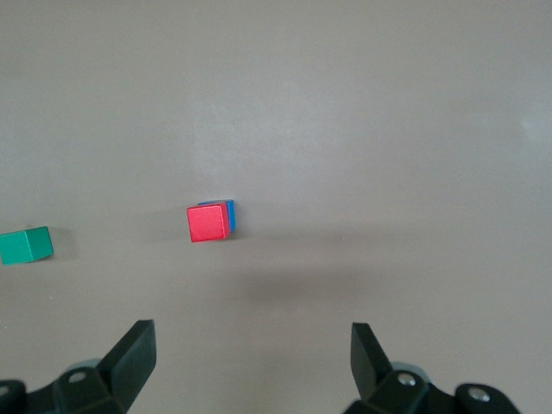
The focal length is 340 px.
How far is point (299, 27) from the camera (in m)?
0.53
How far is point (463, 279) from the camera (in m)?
0.57
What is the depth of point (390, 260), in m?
0.57
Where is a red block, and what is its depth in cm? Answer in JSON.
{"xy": [209, 224], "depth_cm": 46.5}
